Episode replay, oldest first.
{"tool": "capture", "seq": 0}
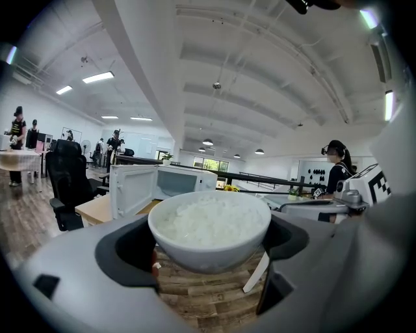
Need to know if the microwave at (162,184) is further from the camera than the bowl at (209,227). yes
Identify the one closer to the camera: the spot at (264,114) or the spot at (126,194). the spot at (126,194)
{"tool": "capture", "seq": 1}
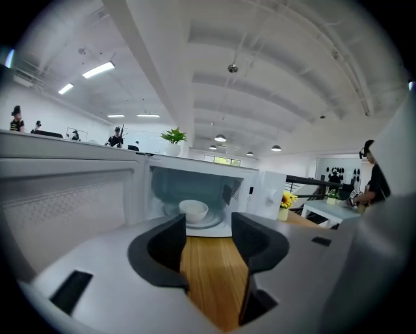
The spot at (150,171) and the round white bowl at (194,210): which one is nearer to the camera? the spot at (150,171)
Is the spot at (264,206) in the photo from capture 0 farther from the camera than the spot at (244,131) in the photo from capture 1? no
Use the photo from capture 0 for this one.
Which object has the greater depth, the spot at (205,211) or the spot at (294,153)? the spot at (294,153)
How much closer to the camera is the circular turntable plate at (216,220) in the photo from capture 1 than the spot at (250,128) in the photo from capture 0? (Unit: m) 4.276 m
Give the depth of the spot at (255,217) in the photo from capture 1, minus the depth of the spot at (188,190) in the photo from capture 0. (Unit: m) -0.695 m
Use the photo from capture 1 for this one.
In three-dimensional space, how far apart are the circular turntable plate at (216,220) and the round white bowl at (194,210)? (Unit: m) ~0.088 m
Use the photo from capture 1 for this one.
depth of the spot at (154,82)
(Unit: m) ~1.115 m
